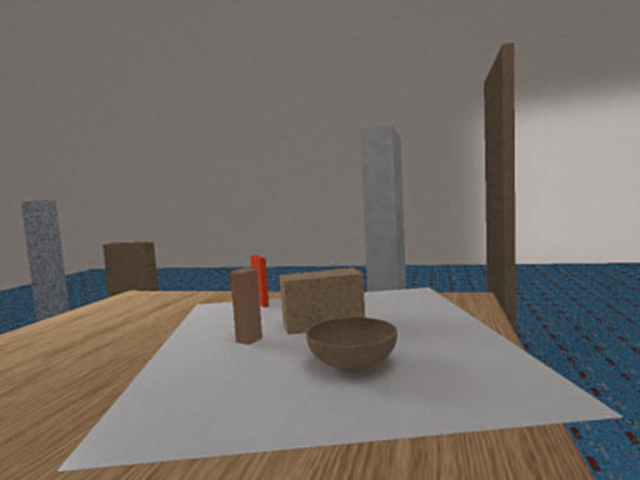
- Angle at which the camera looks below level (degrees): 6
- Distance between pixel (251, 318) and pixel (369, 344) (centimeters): 13
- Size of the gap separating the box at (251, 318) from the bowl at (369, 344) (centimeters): 8
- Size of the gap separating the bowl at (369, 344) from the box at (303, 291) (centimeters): 6
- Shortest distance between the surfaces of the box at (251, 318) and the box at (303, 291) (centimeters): 3
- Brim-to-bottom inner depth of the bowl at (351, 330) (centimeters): 3
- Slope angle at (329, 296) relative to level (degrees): 90
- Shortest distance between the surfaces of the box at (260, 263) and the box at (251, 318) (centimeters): 12
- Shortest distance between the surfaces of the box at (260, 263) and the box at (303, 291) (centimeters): 9
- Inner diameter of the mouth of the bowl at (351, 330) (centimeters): 8
